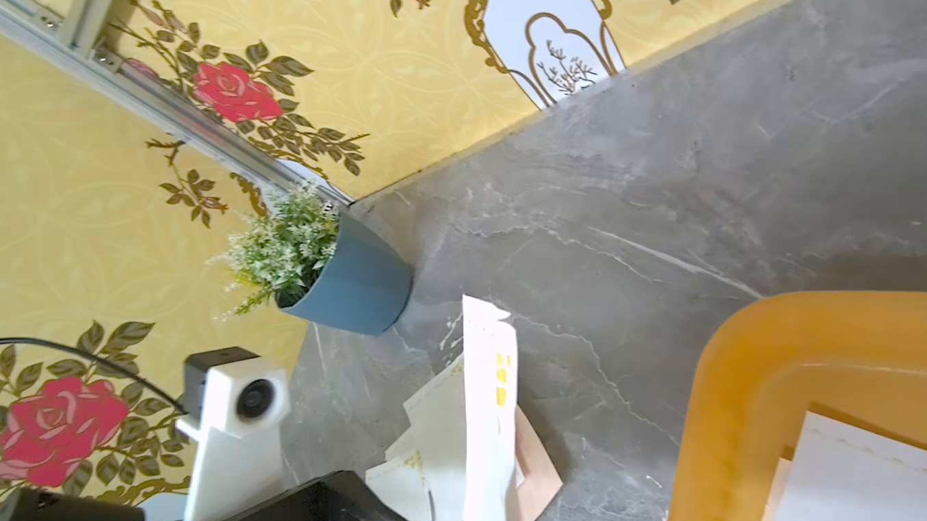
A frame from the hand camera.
Operator: Which way should the potted plant be pushed to move it toward the nearest side edge of the photo, left or right?
Robot: left
Operator: Was the camera aimed too far right to have the potted plant centred?
Robot: yes
